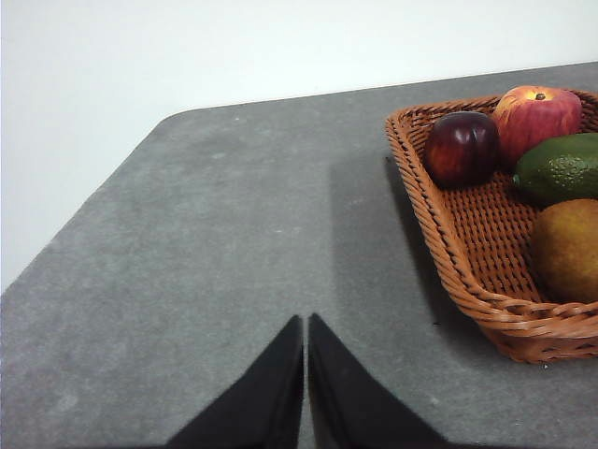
Prompt: What distance is the red-yellow fruit located at x=538, y=112 from the camera at in cm?
Response: 34.3 centimeters

Prompt: need width of the dark red fruit located at x=461, y=148
Report lengths in cm.
Response: 6.2 centimeters

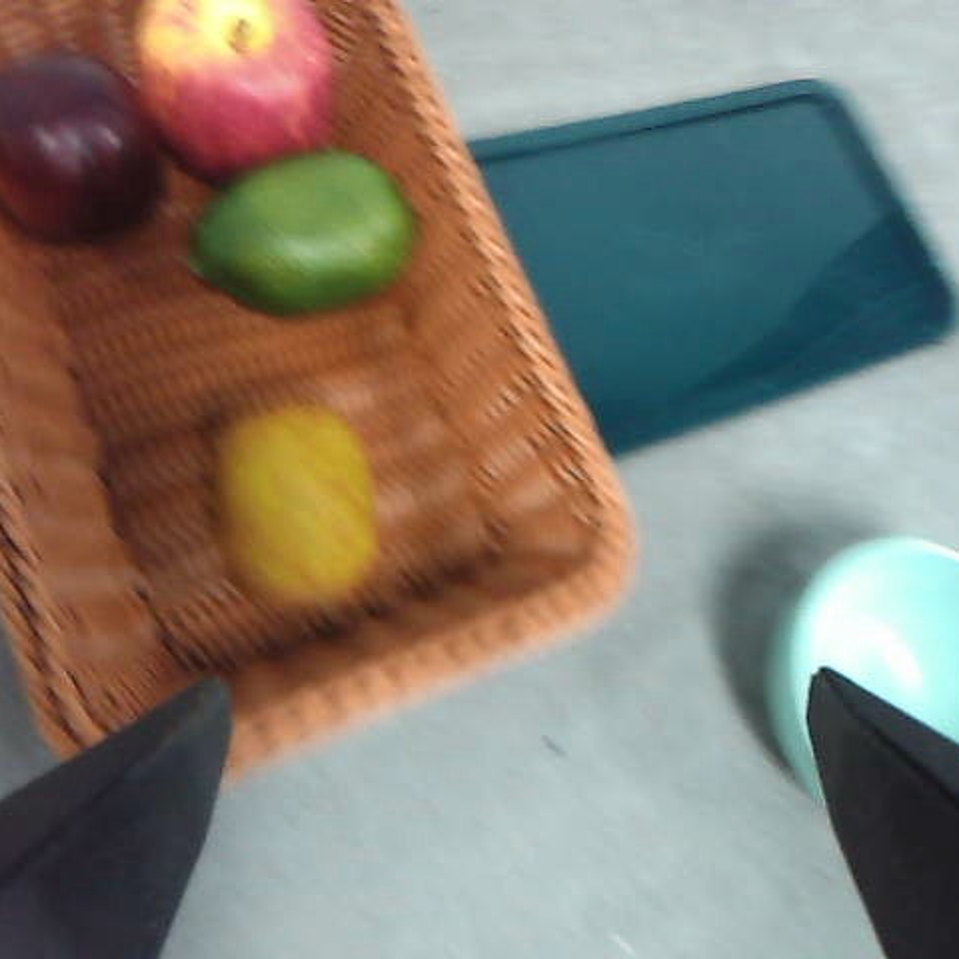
Prompt: What distance is the dark plum located at x=62, y=142 from the camera at in cm?
Response: 30.6 centimeters

Prompt: need width of the green fruit located at x=306, y=232
Report lengths in cm.
Response: 5.5 centimeters

